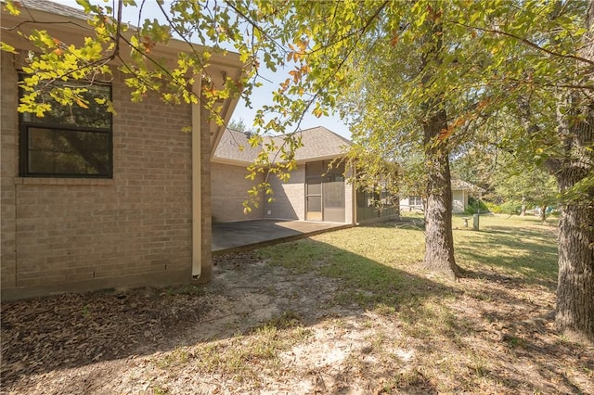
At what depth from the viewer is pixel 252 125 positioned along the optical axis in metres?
2.11

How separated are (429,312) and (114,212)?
5045 millimetres

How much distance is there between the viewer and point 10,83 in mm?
3490

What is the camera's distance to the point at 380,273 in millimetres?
5312

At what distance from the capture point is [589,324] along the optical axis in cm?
300

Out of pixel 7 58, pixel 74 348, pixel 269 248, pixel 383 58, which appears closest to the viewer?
pixel 74 348

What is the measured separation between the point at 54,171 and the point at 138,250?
1.68 m

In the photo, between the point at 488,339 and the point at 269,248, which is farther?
the point at 269,248

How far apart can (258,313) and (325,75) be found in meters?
3.16

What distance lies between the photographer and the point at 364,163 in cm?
565

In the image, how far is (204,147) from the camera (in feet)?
15.3

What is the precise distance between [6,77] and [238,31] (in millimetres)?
3896

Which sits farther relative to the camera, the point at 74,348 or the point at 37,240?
the point at 37,240

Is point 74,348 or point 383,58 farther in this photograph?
point 383,58

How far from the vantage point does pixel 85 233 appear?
388cm

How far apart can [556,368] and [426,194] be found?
329 centimetres

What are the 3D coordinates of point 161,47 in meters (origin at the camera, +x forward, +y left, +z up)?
(3.75, 2.01, 2.23)

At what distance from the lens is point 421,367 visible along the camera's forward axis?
2465mm

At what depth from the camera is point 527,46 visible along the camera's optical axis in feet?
7.22

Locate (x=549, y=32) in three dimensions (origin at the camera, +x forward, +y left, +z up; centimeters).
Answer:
(238, -239, 156)

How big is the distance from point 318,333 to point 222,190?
1168 cm

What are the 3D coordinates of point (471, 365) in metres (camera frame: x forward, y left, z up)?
(2.50, -1.74, -1.67)

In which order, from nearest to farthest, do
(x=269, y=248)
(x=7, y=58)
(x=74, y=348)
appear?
1. (x=74, y=348)
2. (x=7, y=58)
3. (x=269, y=248)
